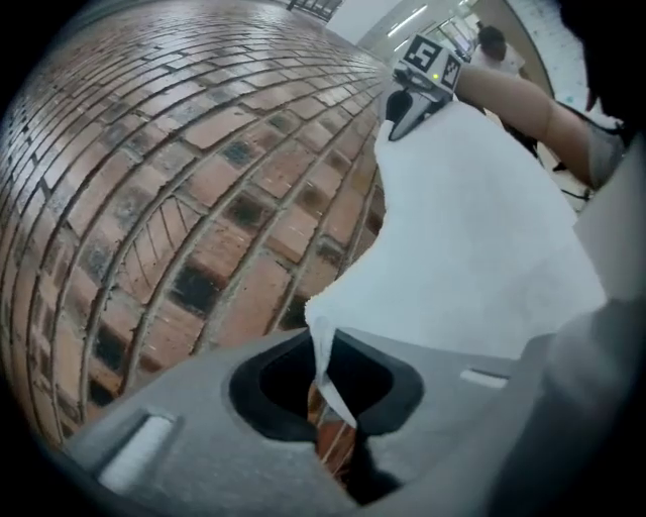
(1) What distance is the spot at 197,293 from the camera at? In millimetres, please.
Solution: ~124 mm
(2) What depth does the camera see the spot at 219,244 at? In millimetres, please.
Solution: ~143 mm
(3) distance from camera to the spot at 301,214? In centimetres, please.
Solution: ~20.1 cm
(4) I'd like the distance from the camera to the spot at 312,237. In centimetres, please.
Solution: ~20.4 cm
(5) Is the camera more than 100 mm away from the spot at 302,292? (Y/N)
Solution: Y
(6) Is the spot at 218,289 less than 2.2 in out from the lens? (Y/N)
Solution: N
